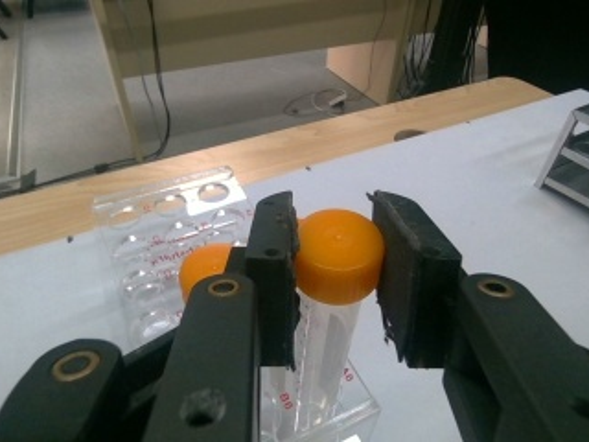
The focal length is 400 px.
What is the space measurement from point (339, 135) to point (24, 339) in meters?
0.34

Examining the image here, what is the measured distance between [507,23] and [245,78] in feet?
4.28

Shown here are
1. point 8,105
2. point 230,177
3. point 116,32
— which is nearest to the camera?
point 230,177

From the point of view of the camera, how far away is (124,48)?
1.26 m

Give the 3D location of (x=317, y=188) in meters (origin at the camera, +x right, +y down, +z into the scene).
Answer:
(0.019, -0.027, 0.337)

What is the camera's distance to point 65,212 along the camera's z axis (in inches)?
13.32

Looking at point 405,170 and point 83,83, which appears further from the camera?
point 83,83

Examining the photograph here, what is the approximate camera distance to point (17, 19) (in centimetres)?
284.8

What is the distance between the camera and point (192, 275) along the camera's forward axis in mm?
111

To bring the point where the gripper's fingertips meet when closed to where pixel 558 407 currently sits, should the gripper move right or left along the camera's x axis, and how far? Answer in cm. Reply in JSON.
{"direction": "right", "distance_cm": 2.2}

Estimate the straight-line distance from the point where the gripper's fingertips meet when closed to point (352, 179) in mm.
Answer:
243

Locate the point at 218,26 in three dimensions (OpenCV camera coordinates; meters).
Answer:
(-0.257, -0.652, 1.337)

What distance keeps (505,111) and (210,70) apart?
201.7 cm

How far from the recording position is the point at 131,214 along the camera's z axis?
20.4 centimetres

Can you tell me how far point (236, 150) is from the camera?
0.41 metres

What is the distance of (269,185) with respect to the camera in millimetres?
338

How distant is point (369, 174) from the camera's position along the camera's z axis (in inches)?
13.96

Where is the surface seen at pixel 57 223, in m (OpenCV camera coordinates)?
(-0.196, 0.002, 0.328)

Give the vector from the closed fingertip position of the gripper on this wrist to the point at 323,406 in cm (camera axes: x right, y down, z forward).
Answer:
(0.0, 5.4, 1.0)

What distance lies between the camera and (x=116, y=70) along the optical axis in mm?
1299

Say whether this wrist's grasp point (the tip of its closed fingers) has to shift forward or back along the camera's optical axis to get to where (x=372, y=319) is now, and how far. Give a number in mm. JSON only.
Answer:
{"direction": "forward", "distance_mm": 131}

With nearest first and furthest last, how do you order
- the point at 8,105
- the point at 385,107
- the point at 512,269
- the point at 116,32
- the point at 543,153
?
the point at 512,269 < the point at 543,153 < the point at 385,107 < the point at 116,32 < the point at 8,105

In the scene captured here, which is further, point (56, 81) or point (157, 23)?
point (56, 81)

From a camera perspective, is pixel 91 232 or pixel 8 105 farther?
pixel 8 105

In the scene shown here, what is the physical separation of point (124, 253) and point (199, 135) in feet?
5.16

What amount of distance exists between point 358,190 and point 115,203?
0.20m

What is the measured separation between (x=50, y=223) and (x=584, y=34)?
1.27 meters
